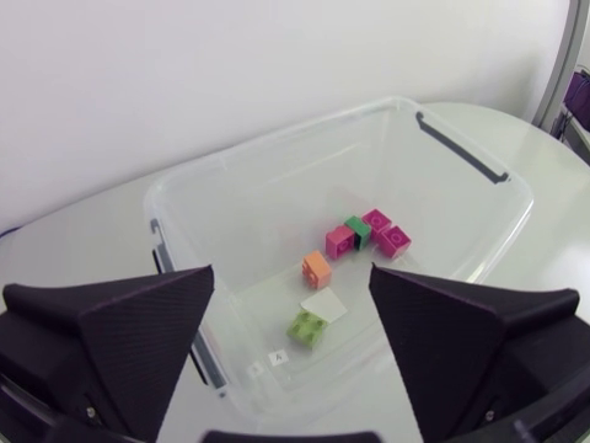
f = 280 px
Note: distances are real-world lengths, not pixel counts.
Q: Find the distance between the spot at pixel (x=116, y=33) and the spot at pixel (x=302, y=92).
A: 35.4 cm
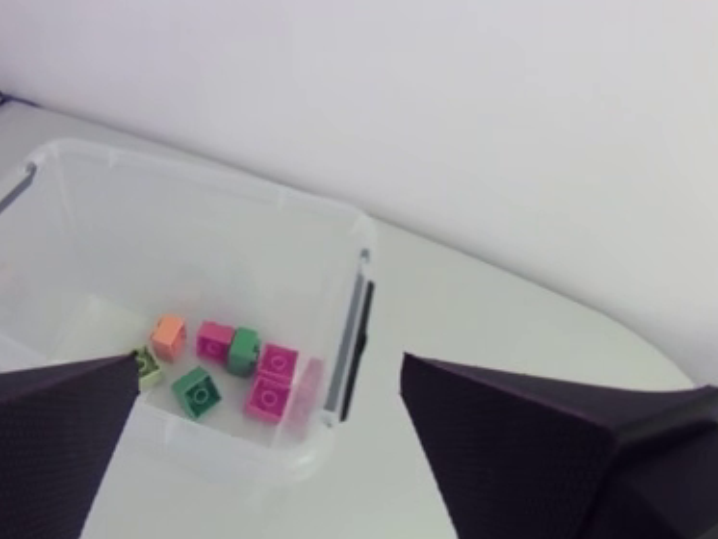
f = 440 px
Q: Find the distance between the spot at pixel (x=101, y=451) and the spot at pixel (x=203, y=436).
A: 10.9 cm
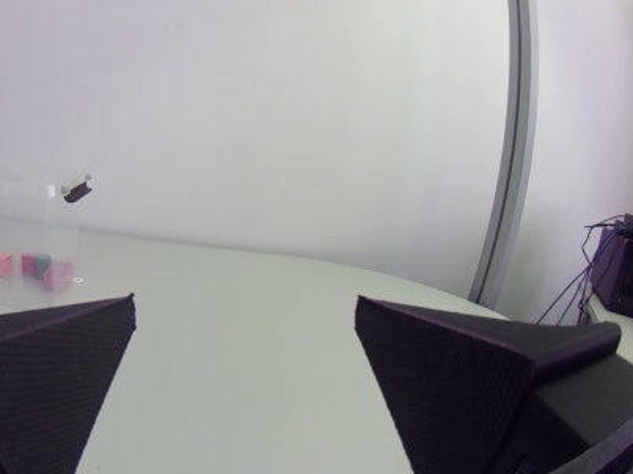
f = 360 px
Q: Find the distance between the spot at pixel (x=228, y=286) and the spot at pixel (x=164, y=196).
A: 29.6 cm
